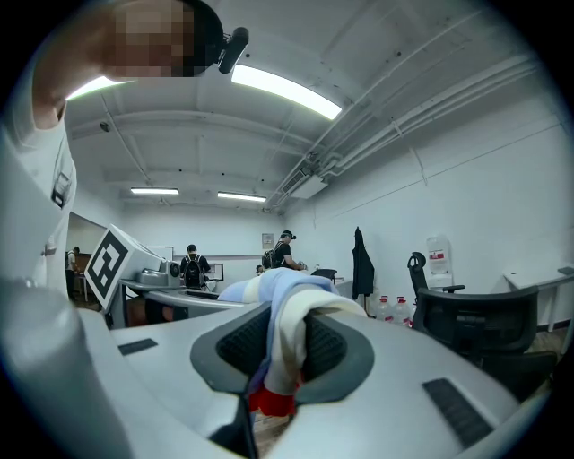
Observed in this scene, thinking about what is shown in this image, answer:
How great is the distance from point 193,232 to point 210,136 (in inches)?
102.67

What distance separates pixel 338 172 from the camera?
88.56 inches

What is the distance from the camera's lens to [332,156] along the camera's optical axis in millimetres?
2114

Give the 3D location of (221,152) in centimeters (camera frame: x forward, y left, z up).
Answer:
(228.6, 131.2, 163.5)

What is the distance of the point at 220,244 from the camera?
3.707 metres

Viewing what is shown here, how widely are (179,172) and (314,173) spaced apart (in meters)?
3.032

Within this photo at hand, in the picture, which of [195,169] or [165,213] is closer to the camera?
[195,169]

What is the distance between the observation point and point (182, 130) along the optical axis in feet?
4.744

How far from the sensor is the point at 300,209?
4.004 m

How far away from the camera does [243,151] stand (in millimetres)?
2370

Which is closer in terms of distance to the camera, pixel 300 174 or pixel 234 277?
pixel 300 174

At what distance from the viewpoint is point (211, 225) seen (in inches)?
144.01

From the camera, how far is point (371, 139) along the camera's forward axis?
140.6cm

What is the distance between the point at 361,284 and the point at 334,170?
1.987m

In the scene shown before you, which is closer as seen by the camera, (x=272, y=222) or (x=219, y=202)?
(x=219, y=202)

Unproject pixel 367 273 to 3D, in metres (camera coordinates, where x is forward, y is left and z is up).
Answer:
(1.804, -1.188, -0.586)

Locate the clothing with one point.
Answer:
(291, 324)

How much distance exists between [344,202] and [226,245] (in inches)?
132.54
